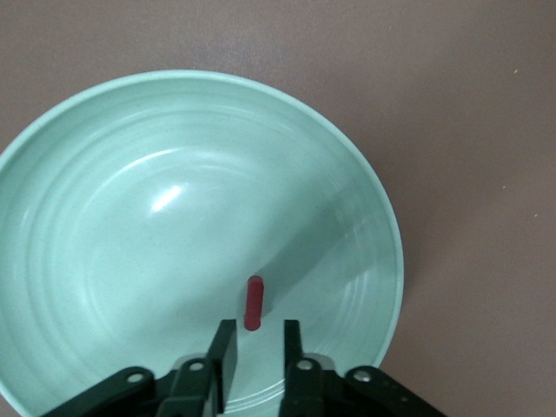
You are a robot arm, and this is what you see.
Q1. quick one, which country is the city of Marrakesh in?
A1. Marrakesh is in Morocco.

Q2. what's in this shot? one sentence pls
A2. A black gripper is over a pale green plate with a small red stick-shaped object on it.

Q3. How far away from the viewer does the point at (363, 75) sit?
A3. about 172 mm

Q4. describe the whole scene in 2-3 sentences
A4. A shiny pale green plate sits on a plain brownish surface and runs off the left side of the frame. A small red rod-like object lies on it, just ahead of the two black gripper fingers at the bottom. A few tiny specks are scattered on the surface to the right.

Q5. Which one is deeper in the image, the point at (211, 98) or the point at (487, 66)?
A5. the point at (487, 66)

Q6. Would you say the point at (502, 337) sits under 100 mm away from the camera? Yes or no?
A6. no

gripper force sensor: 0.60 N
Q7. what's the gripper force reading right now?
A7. The gripper force sensor reads 0.60 N.

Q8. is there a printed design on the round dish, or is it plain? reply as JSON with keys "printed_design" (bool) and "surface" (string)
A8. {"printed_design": false, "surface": "plain and glossy with faint concentric rings"}

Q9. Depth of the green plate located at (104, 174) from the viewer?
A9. about 160 mm

